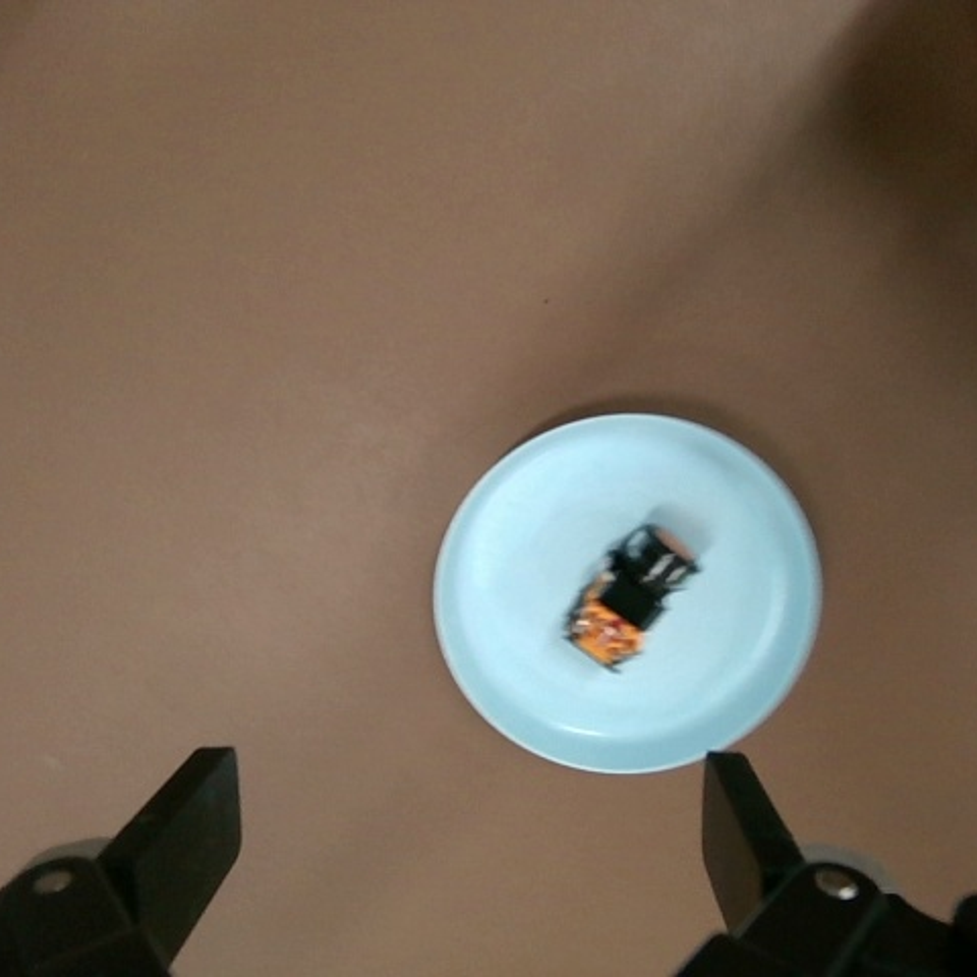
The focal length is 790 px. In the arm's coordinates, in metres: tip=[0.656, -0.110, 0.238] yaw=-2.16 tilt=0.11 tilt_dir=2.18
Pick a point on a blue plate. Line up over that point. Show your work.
Blue plate: at (729, 642)
Going straight down, the gripper lands at: (518, 536)
Gap right in the image ≈ 0.105 m
Gap up in the image ≈ -0.057 m
Image right, in the arm's axes = (cos(yaw), sin(yaw)) = (cos(-2.16), sin(-2.16)) = (-0.556, -0.831)
Image up, in the arm's axes = (-sin(yaw), cos(yaw)) = (0.831, -0.556)
Move = gap right × image right + gap up × image up = 0.105 × (-0.556, -0.831) + (-0.057) × (0.831, -0.556) = (-0.106, -0.056) m
New position = tip + move = (0.656, -0.110) + (-0.106, -0.056) = (0.550, -0.166) m
Distance to move = √((-0.106)² + (-0.056)²) = 0.120 m
Lined up before the move (within 0.02 m)? 0.120 ≥ 0.02, so no
